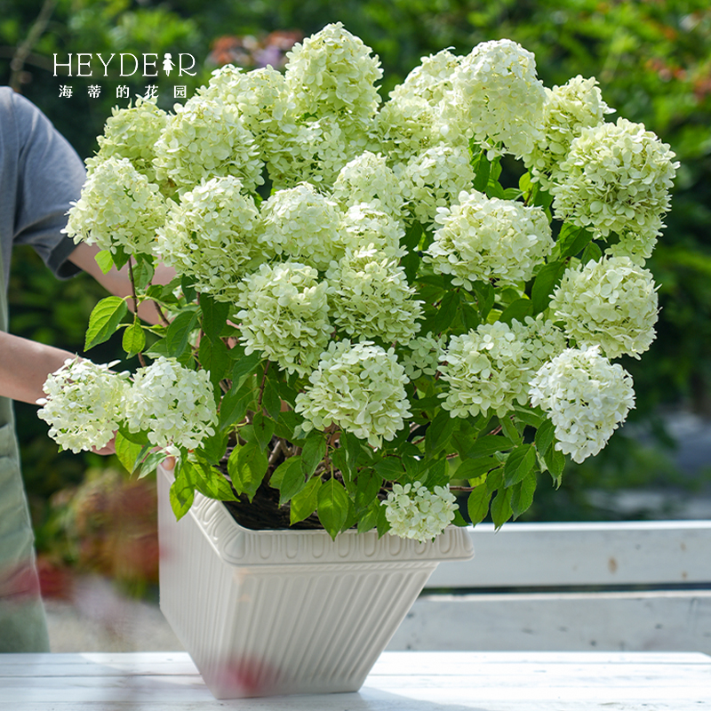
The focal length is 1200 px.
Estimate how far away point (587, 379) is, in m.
1.139
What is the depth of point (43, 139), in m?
1.819
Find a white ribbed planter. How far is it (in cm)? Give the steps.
Location: (286, 599)
Edge pixels: (161, 594), (470, 556)
Apparent size = √((470 − 161)² + (594 − 556)²) = 311 px
True size ≈ 35.8 cm
Distance from the camera = focal length × true size ÷ apparent size = 1200 × 35.8 ÷ 311 = 138.1 cm
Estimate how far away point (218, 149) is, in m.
1.245
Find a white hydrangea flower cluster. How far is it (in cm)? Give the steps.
Location: (615, 179)
Edge pixels: (553, 206), (674, 153)
Apparent size = √((674 − 553)² + (206 − 153)²) = 132 px
True size ≈ 13.6 cm
Distance from the camera = focal length × true size ÷ apparent size = 1200 × 13.6 ÷ 132 = 123.6 cm
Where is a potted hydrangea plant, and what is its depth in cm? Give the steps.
Location: (360, 328)
Edge pixels: (168, 616), (531, 56)
Apparent size = √((531 − 168)² + (616 − 56)²) = 667 px
True size ≈ 70.1 cm
Distance from the camera = focal length × true size ÷ apparent size = 1200 × 70.1 ÷ 667 = 126.1 cm
